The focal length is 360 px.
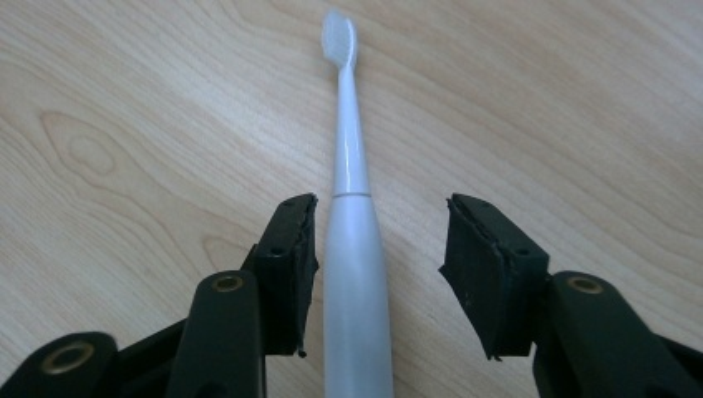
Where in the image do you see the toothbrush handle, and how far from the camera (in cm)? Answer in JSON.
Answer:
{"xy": [357, 274], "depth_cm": 13.4}

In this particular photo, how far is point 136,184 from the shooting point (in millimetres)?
158

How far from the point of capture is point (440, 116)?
6.47 inches

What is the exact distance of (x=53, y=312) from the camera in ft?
0.48

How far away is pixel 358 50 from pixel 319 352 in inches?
5.34

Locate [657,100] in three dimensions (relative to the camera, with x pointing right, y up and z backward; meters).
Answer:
(0.142, 0.046, -0.166)

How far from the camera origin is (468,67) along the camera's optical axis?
169 millimetres

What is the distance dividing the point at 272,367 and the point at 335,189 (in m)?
0.08

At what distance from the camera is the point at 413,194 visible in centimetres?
15.7

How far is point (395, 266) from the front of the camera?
0.15 metres

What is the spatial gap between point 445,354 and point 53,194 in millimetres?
181

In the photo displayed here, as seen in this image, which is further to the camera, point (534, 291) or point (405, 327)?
point (405, 327)

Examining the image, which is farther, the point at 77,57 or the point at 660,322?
the point at 77,57

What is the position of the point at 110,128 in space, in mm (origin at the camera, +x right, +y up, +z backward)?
(-110, 32, -163)

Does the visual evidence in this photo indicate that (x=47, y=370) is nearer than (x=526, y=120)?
Yes

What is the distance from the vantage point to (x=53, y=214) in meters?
0.16

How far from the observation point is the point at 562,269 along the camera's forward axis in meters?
0.15

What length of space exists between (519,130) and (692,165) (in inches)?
3.06
